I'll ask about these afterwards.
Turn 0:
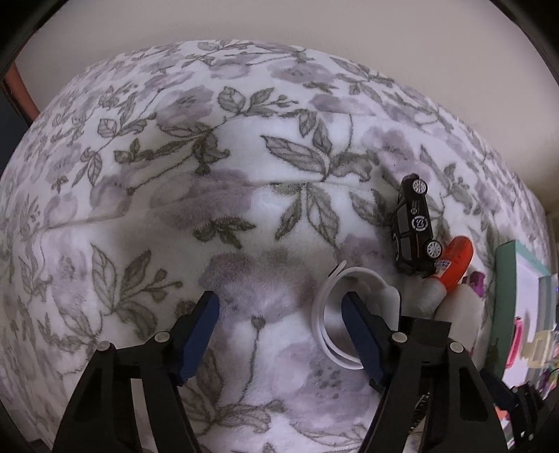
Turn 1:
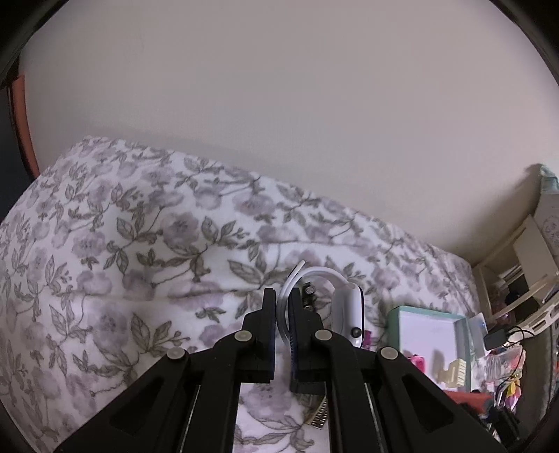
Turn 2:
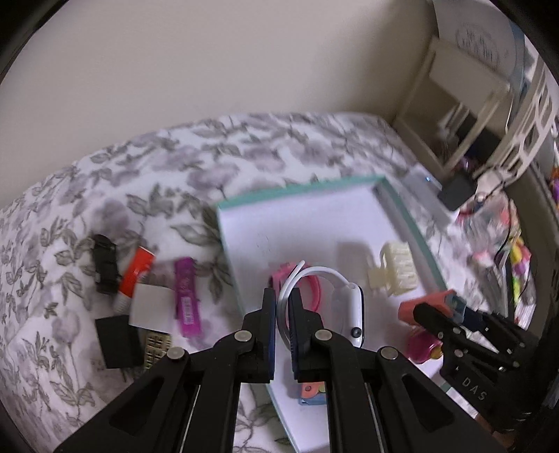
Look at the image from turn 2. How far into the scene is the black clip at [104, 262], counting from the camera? about 17.3 cm
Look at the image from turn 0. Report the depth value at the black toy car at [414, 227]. about 11.5 cm
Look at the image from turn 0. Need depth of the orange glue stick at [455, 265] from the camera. about 11.4 cm
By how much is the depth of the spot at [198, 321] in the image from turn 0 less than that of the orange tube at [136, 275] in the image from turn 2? 9.3 cm
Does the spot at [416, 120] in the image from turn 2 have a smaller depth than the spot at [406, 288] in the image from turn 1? no
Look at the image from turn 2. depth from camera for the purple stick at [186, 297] about 18.5 cm
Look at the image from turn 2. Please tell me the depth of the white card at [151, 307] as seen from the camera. about 16.1 cm
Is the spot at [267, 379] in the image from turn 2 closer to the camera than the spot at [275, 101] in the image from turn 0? yes
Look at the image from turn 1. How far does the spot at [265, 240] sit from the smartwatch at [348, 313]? about 24.7 cm
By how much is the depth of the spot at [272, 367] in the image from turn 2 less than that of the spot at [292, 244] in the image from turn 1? 26.3 cm
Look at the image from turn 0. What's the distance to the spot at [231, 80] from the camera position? about 18.0 cm
